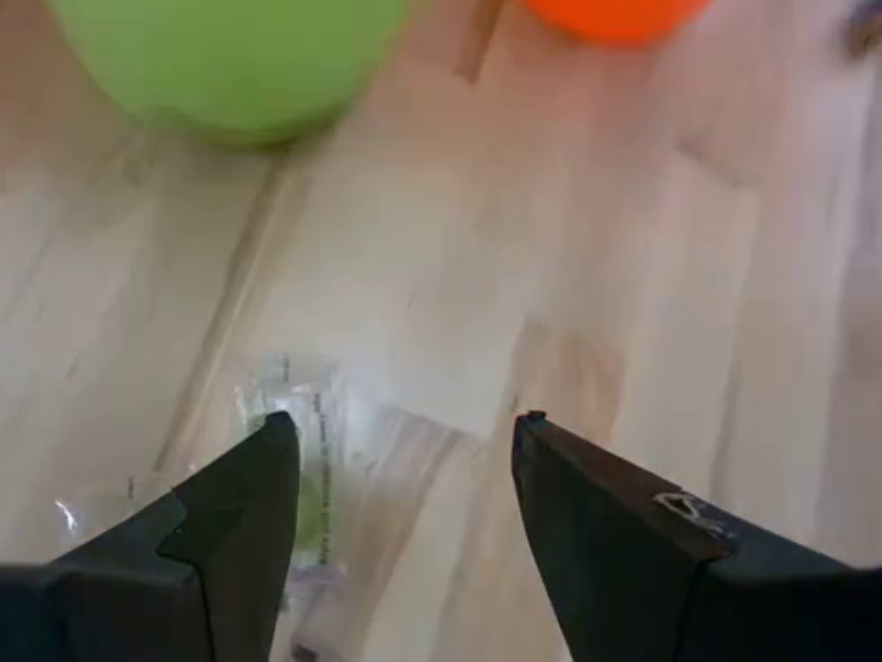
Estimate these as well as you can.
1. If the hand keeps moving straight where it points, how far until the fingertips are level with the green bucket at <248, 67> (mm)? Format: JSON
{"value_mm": 69}
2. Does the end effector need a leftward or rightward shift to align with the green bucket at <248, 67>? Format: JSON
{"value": "left"}
